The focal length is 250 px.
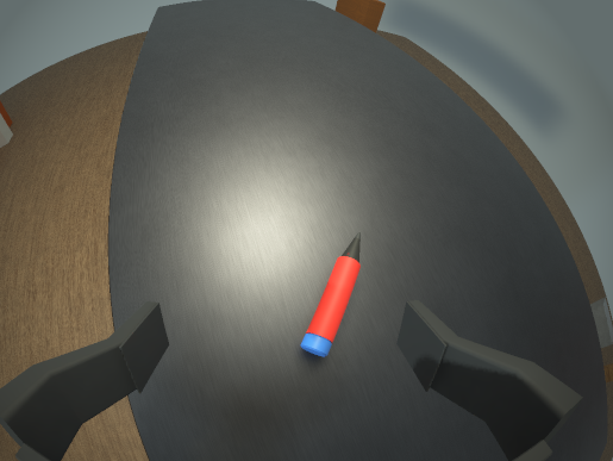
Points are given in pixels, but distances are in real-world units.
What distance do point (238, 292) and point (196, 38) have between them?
20.07 inches

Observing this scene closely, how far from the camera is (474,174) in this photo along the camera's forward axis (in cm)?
29.9

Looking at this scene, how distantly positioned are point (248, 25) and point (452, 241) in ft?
1.981

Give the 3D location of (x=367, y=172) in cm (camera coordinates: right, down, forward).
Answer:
(6.1, -5.8, 24.7)

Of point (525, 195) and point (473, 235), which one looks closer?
point (473, 235)

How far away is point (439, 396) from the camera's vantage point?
150mm

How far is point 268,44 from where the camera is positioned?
387 millimetres

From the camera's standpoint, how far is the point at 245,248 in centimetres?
18.1

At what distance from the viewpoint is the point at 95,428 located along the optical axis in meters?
0.558

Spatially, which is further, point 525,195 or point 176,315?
point 525,195

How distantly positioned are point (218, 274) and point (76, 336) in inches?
47.18

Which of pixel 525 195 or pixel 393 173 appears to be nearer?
pixel 393 173

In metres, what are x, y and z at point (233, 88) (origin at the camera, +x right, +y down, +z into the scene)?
(-0.090, -0.185, 0.285)

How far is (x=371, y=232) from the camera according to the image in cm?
21.0

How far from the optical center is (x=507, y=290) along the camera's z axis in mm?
214

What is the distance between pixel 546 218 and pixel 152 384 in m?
0.579

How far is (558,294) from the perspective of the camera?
9.21 inches
